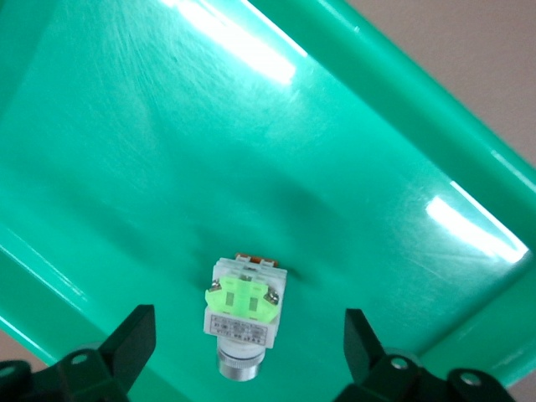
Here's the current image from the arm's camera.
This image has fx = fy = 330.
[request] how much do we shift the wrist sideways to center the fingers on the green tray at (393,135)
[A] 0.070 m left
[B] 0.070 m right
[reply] B
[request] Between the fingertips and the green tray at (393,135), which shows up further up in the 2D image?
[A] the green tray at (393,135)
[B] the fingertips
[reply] A
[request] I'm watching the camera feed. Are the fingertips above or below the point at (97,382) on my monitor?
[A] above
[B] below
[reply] A
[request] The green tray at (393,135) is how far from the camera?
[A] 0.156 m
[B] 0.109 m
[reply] A
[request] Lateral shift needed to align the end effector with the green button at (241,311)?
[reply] 0.004 m left
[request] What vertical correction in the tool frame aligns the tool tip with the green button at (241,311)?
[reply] 0.009 m up
